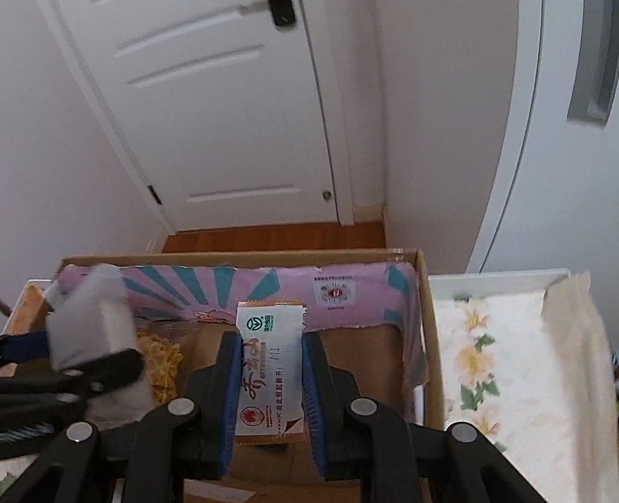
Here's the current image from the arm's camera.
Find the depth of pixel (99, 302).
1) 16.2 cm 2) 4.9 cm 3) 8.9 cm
1)

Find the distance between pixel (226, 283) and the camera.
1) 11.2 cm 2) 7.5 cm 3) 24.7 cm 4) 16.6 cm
3)

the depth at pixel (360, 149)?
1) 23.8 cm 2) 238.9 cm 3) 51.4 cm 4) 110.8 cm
4)

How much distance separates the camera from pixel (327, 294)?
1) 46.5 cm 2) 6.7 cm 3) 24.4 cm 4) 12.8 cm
3)

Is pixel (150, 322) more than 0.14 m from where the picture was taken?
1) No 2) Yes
2)

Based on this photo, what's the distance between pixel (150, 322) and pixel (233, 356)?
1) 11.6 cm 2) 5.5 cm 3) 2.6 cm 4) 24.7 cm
4)

